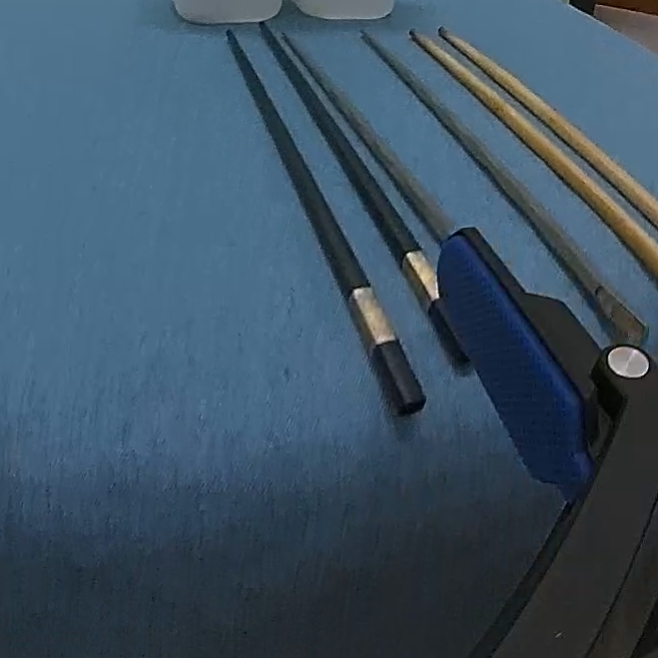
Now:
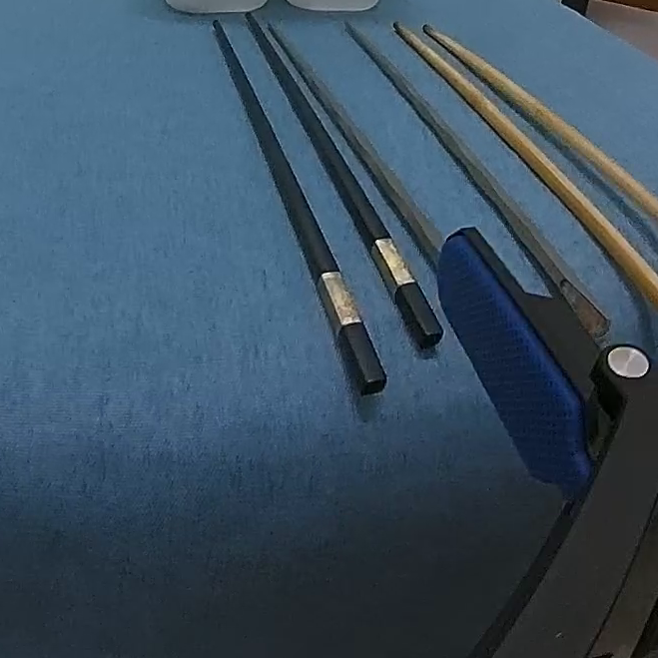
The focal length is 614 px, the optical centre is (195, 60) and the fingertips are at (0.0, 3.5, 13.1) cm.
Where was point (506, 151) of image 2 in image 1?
[532, 157]
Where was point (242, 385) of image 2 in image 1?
[272, 409]
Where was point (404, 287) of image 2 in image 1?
[437, 301]
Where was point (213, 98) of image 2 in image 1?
[230, 109]
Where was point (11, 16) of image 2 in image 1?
[20, 29]
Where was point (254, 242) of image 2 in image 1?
[278, 257]
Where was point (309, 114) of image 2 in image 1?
[329, 124]
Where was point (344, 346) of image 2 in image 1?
[379, 365]
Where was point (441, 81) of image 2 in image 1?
[461, 88]
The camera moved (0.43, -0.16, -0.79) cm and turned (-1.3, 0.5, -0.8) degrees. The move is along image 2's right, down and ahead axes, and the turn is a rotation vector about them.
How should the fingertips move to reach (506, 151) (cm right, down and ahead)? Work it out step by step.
In image 1: (532, 157)
Lens distortion: too large to triangulate
Depth by eye ≈ 23.6 cm
Right of the camera ≈ 13.3 cm
Down from the camera ≈ 3.9 cm
Offset = (right, down, depth) − fingertips = (13.3, 3.9, 23.6) − (0.0, 3.5, 13.1) = (13.3, 0.4, 10.5) cm
Between the fingers? no
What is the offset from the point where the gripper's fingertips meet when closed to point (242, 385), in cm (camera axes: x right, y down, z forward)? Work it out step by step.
In image 1: (272, 409)
Lens distortion: too large to triangulate
Depth by eye ≈ 13.8 cm
Right of the camera ≈ 1.2 cm
Down from the camera ≈ 8.1 cm
Offset = (right, down, depth) − fingertips = (1.2, 8.1, 13.8) − (0.0, 3.5, 13.1) = (1.2, 4.6, 0.7) cm
Between the fingers? no
